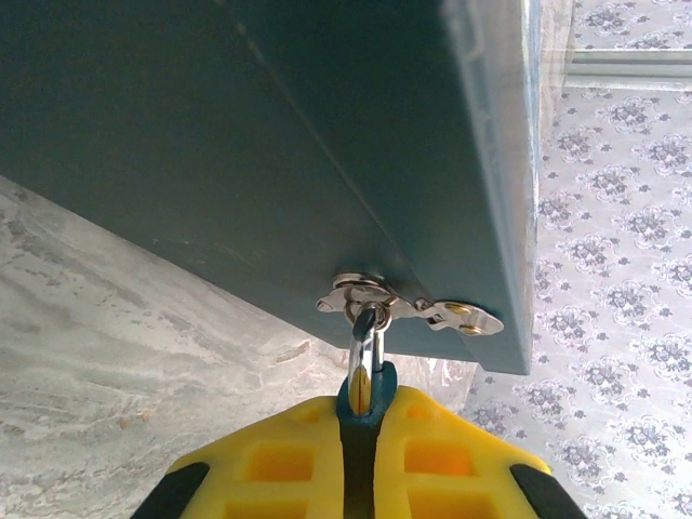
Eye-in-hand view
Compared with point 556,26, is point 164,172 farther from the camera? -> nope
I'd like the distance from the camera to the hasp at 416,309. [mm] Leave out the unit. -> 88
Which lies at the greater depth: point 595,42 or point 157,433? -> point 595,42
